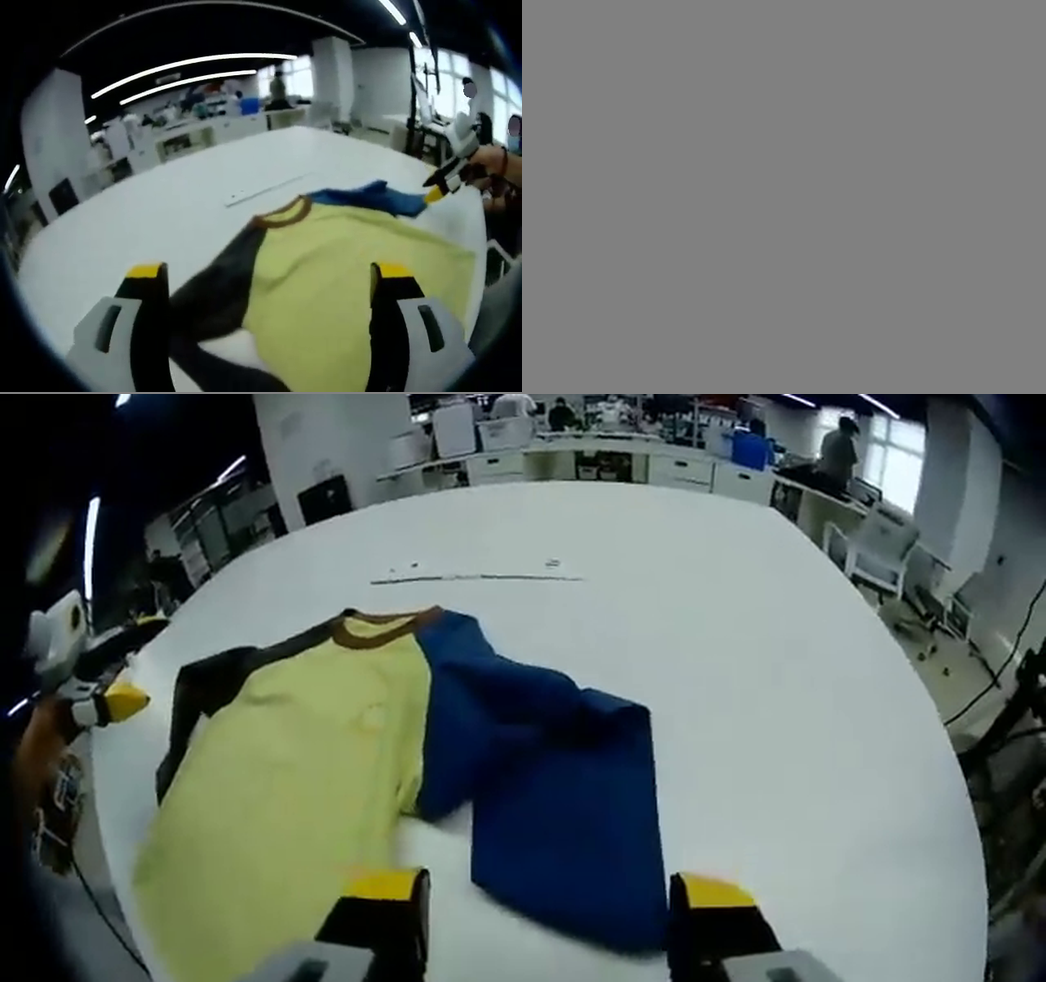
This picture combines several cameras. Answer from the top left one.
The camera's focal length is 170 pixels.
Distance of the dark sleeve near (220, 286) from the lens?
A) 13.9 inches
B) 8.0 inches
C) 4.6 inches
B) 8.0 inches

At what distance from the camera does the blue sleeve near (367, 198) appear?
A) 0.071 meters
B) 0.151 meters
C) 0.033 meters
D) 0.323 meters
D) 0.323 meters

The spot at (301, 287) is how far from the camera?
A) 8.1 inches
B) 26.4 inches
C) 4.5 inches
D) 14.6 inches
A) 8.1 inches

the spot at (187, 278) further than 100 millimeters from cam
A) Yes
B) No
A) Yes

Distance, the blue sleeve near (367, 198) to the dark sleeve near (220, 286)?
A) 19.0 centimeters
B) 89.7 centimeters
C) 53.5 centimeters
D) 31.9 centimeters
D) 31.9 centimeters

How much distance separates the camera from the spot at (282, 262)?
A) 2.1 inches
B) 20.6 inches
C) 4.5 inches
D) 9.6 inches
D) 9.6 inches

